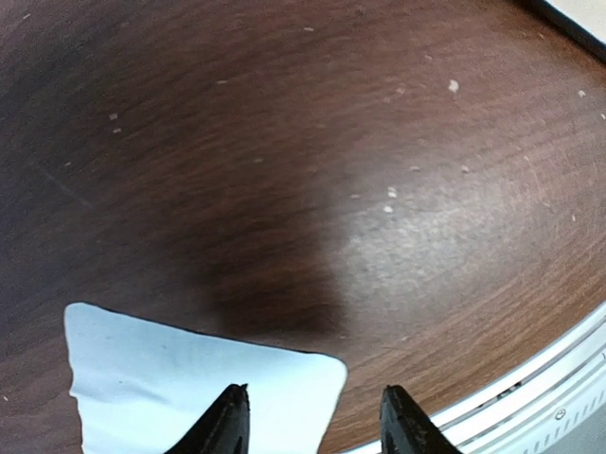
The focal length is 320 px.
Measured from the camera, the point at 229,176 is 0.110 meters away.
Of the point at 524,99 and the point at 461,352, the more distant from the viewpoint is the point at 461,352.
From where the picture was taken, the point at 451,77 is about 0.108 meters away.
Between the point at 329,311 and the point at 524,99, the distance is 0.128 meters.
